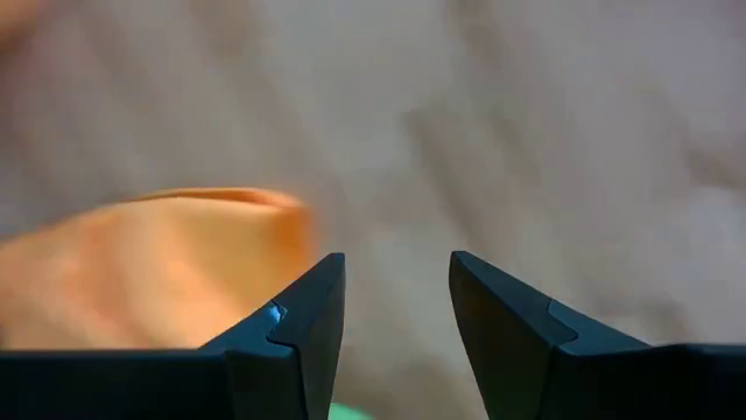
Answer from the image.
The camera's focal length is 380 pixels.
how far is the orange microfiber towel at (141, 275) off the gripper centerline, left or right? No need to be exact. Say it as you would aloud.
left fifteen centimetres

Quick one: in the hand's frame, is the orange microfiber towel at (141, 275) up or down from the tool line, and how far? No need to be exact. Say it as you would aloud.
down six centimetres

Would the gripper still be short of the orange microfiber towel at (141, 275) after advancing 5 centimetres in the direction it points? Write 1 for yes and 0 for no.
1

